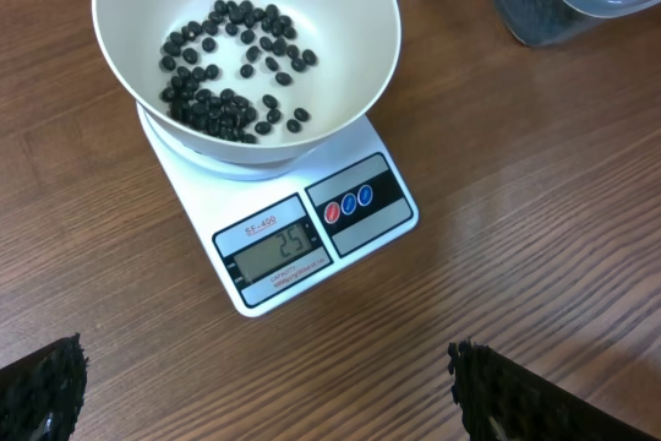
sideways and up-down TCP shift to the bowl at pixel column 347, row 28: Right 5 cm, up 7 cm
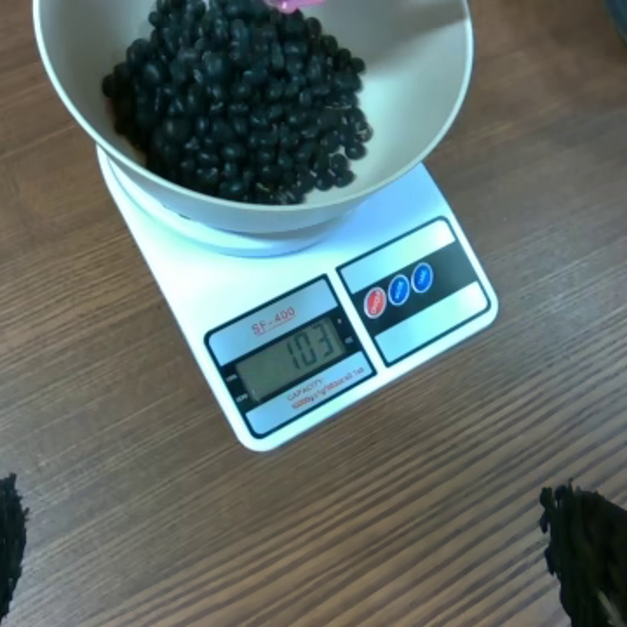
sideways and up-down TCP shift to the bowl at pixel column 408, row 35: Right 5 cm, up 7 cm
